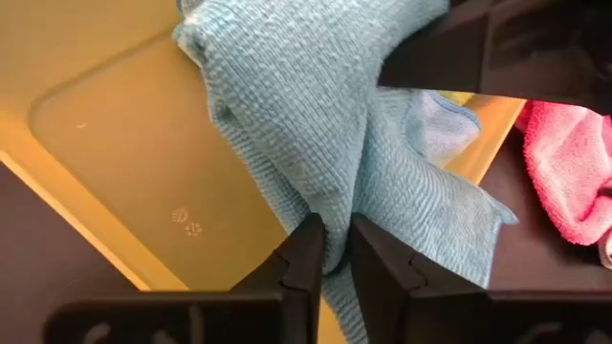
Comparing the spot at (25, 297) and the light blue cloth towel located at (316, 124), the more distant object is the spot at (25, 297).
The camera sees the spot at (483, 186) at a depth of 10.6 inches.
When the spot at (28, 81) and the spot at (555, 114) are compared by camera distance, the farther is the spot at (555, 114).
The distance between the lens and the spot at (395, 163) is 4.6 inches.
